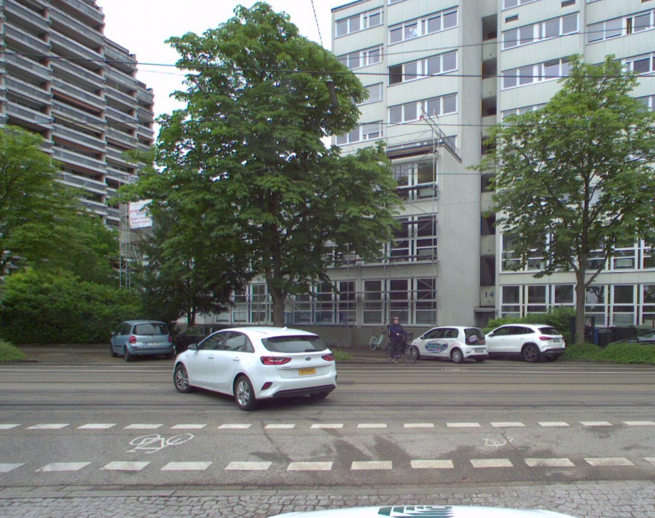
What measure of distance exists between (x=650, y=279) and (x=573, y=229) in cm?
1407

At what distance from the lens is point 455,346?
17.1m

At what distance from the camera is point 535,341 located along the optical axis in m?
16.9

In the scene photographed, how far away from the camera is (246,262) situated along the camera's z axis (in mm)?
24683

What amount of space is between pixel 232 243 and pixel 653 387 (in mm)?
17728

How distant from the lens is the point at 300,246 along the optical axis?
2050 centimetres

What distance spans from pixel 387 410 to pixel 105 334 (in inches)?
871

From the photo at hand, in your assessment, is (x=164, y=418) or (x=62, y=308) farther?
(x=62, y=308)

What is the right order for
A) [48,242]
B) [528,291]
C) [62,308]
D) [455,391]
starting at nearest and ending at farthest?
[455,391] → [48,242] → [62,308] → [528,291]

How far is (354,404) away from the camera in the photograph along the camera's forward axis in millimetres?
8443

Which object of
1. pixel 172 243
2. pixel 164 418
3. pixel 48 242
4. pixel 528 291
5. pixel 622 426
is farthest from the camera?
pixel 528 291

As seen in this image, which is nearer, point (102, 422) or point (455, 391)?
point (102, 422)

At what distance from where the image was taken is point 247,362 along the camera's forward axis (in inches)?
327

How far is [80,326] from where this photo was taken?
26.4 m

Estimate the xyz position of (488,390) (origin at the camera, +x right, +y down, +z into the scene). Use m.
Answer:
(3.65, 2.90, 9.55)

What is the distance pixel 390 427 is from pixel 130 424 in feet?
13.7

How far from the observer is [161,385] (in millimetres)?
11567

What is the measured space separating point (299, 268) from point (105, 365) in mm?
8255

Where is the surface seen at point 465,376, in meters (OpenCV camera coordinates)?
(3.92, 3.26, 12.12)

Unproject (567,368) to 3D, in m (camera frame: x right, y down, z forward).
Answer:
(8.42, 3.71, 14.42)

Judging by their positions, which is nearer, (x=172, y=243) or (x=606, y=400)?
(x=606, y=400)

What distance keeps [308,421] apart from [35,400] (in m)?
5.95

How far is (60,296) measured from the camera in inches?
1136
